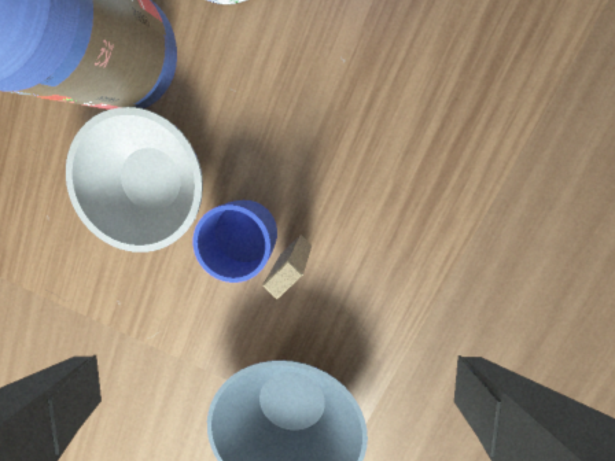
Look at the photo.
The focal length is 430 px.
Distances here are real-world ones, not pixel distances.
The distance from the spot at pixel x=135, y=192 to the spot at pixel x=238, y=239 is 75 mm.
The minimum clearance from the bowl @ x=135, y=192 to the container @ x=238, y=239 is 5 mm.
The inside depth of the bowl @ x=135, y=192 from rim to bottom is 25 mm.
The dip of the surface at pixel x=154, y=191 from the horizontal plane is 0°.
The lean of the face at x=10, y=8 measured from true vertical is 32°.
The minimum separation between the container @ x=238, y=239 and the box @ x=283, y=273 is 4 mm.
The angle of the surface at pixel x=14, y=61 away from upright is 31°.
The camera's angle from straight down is 11°.
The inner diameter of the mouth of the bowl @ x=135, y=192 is 76 mm.
